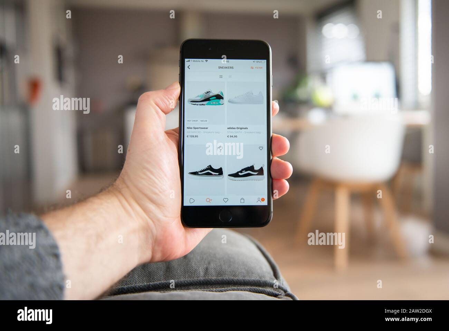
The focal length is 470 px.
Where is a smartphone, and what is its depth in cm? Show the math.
Pixel: (225, 133)
Opposite edges: (225, 40), (226, 226)
Size in the image = √((226 - 225)² + (226 - 40)²) = 186 px
Actual size ≈ 15.3 cm
Depth = focal length × actual size / size in the image = 470 × 15.3 / 186 = 38.7 cm
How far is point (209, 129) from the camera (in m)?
0.382
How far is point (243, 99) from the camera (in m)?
0.384
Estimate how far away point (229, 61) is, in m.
0.392
